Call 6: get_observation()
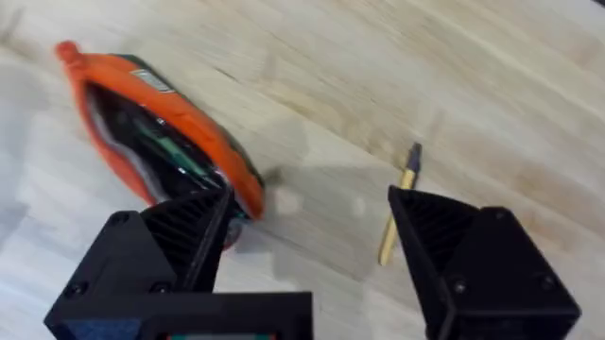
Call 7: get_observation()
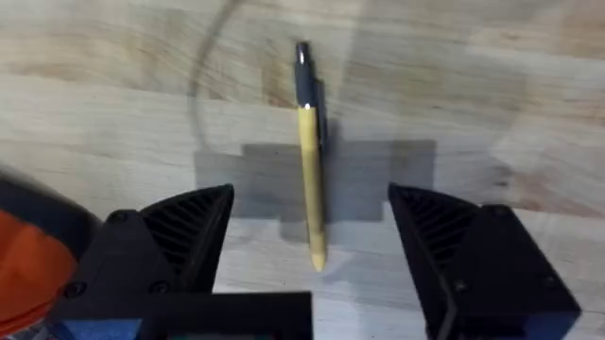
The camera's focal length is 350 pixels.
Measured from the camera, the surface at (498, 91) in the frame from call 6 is 42.0 centimeters away.
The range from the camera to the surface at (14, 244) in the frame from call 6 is 35.3 centimeters.
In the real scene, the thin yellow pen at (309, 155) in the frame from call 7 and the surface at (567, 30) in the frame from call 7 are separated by 14.6 centimeters, point to point.
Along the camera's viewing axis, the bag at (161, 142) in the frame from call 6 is 32.2 centimeters out.
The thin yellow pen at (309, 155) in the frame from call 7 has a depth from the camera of 20.0 centimeters.
